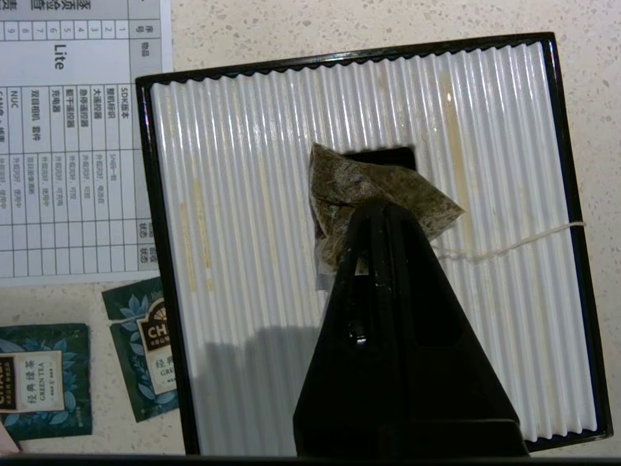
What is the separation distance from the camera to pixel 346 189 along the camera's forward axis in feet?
0.419

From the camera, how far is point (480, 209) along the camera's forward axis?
0.132 m

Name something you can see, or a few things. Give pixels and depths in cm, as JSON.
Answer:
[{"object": "wet tea bag", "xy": [371, 195], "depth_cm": 12.7}, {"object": "black box", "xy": [400, 157], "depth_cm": 13.3}]

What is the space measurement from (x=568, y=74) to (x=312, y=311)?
10.77 inches

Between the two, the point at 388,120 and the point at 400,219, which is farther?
the point at 388,120

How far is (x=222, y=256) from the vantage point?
5.25 inches

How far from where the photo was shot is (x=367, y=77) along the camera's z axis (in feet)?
0.440

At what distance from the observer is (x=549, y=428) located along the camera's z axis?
12.9 cm

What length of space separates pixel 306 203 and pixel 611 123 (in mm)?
270

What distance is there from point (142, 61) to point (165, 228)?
0.674 feet

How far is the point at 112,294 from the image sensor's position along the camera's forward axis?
288 mm

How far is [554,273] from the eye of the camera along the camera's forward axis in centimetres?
13.0

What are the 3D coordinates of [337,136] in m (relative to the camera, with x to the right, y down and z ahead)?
(0.009, -0.031, 0.134)

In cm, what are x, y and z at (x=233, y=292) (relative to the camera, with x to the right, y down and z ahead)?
(-2.3, 1.8, 13.2)

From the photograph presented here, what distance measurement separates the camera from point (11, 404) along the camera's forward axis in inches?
11.06

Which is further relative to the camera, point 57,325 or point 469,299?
point 57,325

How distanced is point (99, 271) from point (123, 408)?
0.092 metres

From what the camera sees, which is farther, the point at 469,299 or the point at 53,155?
the point at 53,155
